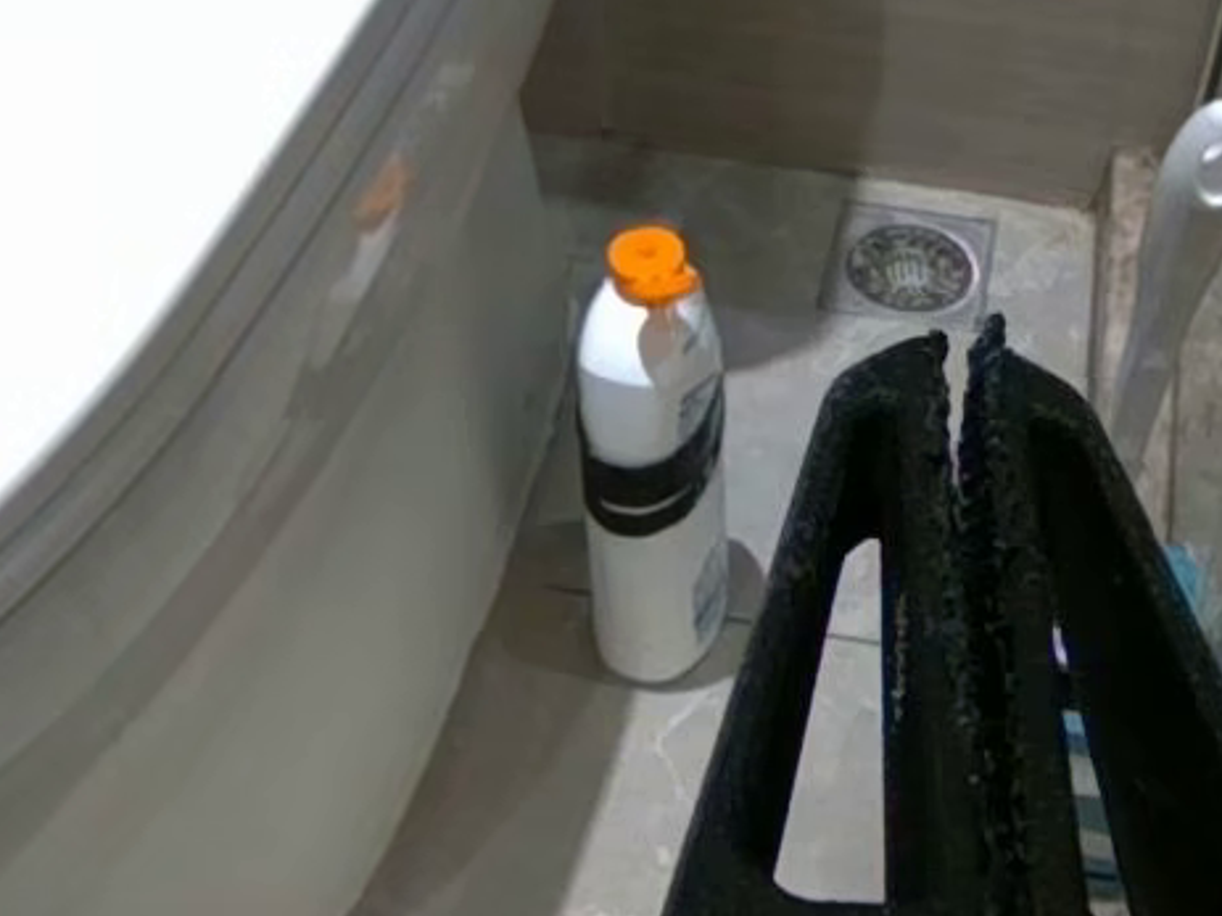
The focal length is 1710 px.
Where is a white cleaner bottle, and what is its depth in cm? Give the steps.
Position in the image: (647, 460)
Endpoints: (580, 458), (722, 454)
Span in pixels = √((722 - 580)² + (458 - 454)²) = 142 px
Real span ≈ 5.8 cm
Depth = focal length × real span / span in pixels = 1710 × 5.8 / 142 = 69.8 cm
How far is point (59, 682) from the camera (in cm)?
40.1
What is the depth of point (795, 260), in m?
0.983
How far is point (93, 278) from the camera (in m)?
0.391
